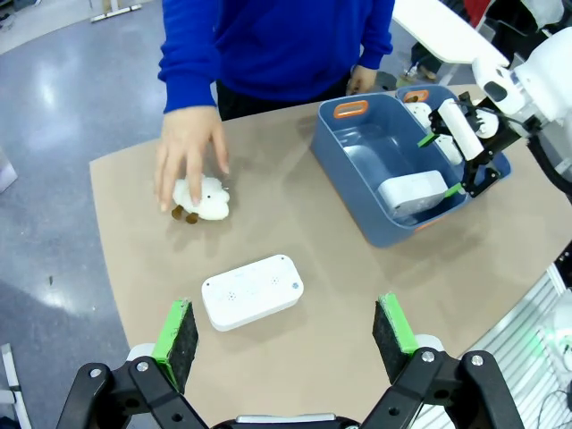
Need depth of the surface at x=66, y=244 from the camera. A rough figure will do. 126 centimeters.
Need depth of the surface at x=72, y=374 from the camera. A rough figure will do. 101 centimeters.
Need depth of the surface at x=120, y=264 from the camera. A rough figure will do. 46 centimeters.
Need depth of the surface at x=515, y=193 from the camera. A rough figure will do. 69 centimeters.
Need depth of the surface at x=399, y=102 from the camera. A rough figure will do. 61 centimeters.
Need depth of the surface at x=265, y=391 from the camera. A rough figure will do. 41 centimeters.
